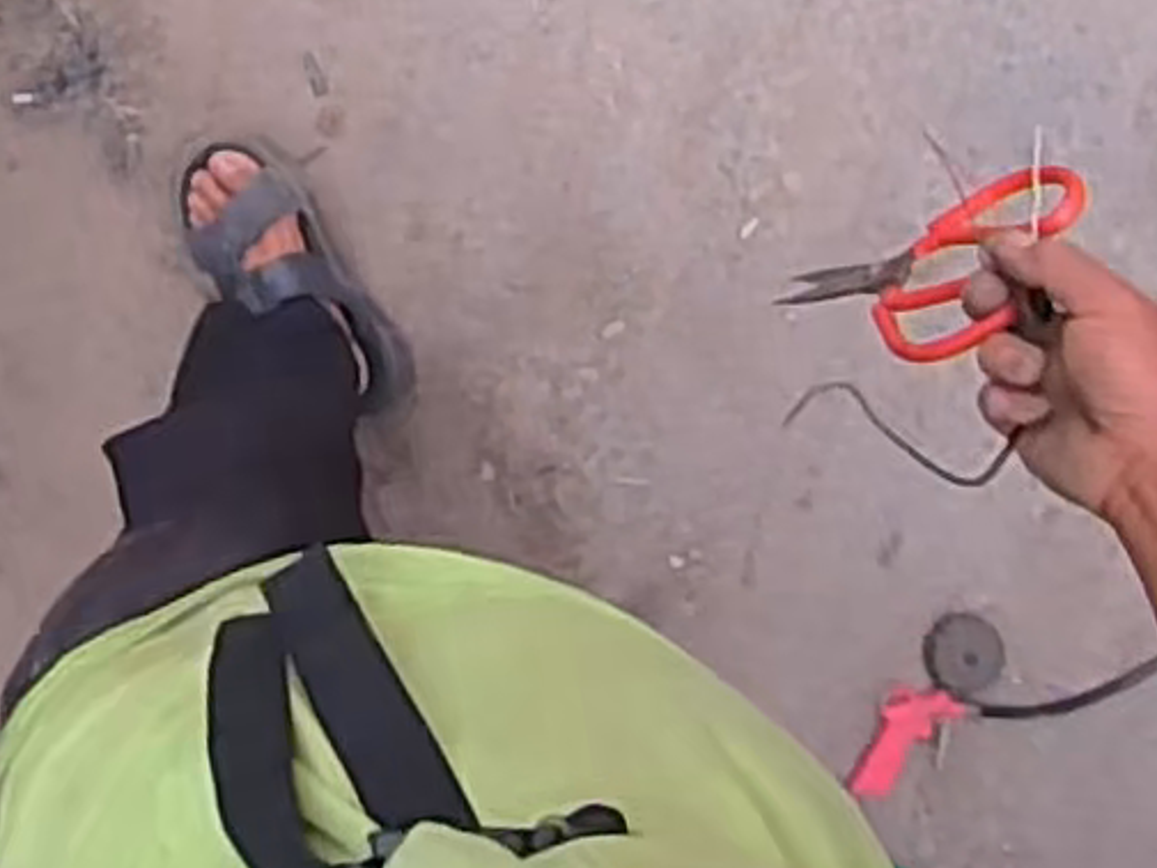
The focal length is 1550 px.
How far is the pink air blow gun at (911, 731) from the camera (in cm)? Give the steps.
Opposite edges: (848, 791), (948, 693)
Actual size ≈ 13.6 cm
Apparent size = √((948 - 848)² + (791 - 693)²) = 140 px
Distance from the camera = focal length × actual size / apparent size = 1550 × 13.6 / 140 = 150.6 cm
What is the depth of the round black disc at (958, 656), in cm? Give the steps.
Opposite edges: (963, 611), (963, 701)
Actual size ≈ 8.8 cm
Apparent size = 701 - 611 = 90 px
Distance from the camera = focal length × actual size / apparent size = 1550 × 8.8 / 90 = 151.6 cm
